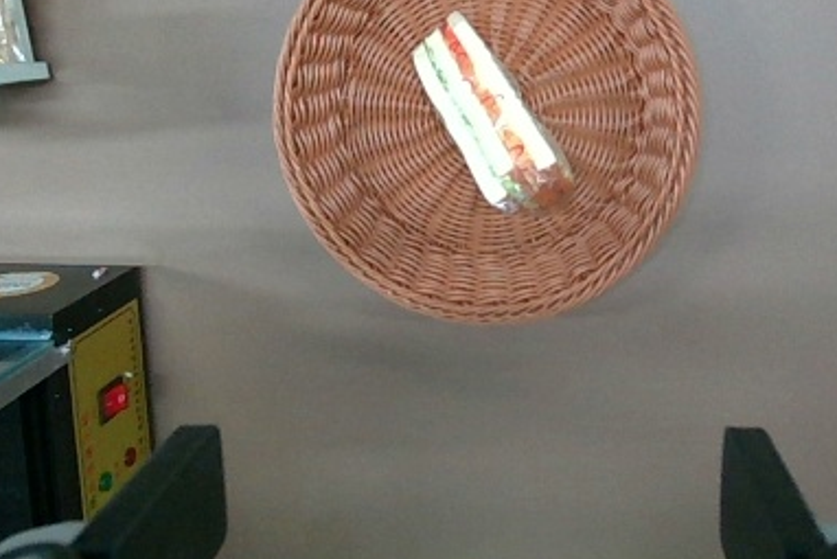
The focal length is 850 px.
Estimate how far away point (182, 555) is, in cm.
13.2
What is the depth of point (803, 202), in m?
0.64
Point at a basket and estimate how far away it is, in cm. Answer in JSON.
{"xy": [588, 36], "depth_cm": 61.3}
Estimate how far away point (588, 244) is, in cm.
62.0
